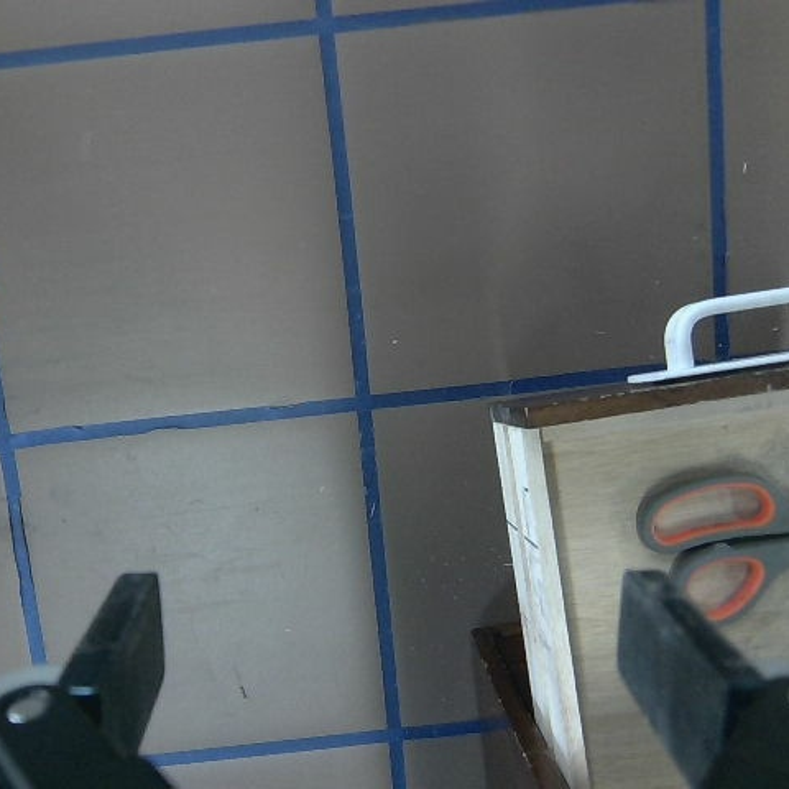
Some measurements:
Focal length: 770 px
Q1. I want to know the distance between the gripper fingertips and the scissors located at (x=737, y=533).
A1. About 30.6cm.

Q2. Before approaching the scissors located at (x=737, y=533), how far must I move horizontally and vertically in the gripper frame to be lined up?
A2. Right by 18.9cm, down by 8.1cm.

